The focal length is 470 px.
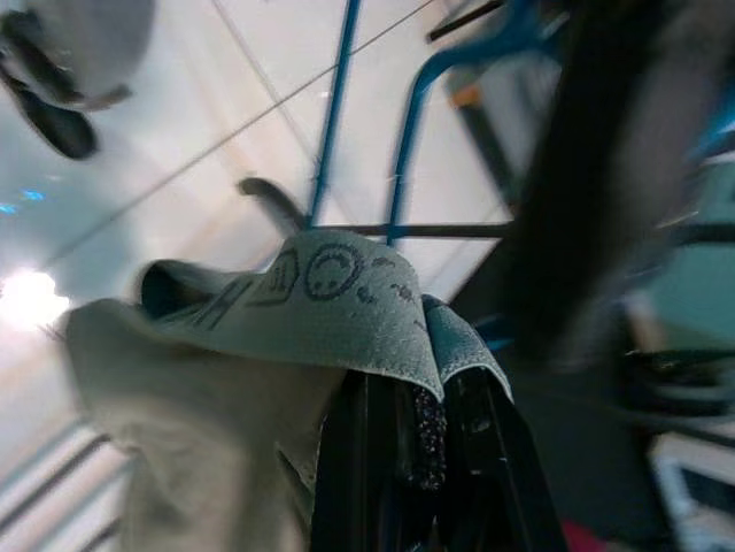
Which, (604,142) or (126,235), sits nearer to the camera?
(604,142)

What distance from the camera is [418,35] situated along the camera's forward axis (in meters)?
1.084

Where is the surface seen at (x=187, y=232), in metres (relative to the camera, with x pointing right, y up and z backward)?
(-0.321, 0.070, -0.822)

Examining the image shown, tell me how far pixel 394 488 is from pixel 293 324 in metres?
0.036

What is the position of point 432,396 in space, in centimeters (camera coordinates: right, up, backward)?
(1.0, -2.0, -7.5)

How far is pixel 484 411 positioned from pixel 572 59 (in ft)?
0.238

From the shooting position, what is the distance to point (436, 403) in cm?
7.4

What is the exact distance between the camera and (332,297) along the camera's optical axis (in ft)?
0.285

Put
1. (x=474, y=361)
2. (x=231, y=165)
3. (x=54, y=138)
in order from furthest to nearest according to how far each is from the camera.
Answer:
(x=231, y=165) > (x=54, y=138) > (x=474, y=361)

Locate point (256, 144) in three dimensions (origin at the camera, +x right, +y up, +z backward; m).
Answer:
(-0.214, 0.245, -0.885)

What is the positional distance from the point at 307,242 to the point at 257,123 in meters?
0.850

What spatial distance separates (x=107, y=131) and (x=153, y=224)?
162 millimetres

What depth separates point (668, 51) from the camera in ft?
0.268

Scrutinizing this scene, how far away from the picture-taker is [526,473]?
0.218 feet

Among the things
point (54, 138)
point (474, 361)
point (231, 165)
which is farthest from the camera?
point (231, 165)

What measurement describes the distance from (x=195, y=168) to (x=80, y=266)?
24.8 cm

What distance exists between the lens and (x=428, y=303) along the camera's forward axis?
0.092 meters

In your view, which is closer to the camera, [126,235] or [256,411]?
[256,411]

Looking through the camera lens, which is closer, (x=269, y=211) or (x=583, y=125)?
(x=583, y=125)

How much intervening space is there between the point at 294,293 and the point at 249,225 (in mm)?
823

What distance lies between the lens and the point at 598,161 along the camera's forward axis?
0.092 metres

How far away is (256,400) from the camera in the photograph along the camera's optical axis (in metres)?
0.101

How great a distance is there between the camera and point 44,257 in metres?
0.707
